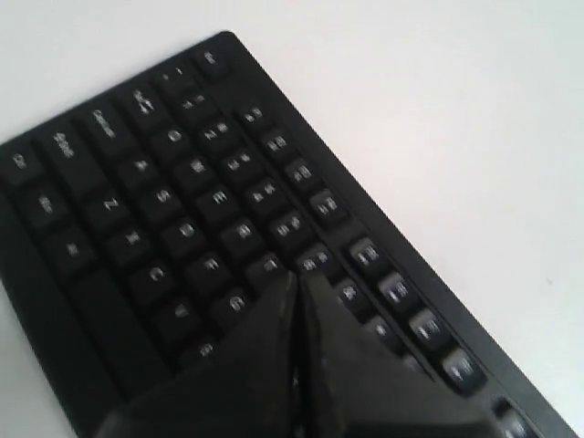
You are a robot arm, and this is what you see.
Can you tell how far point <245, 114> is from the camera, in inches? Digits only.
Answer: 8.2
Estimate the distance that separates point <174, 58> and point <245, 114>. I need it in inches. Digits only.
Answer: 1.9
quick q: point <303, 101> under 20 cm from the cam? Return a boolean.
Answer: False
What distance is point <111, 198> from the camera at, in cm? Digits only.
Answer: 18.9
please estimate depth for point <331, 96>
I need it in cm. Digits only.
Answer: 24.1
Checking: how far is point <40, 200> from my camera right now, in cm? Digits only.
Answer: 18.8
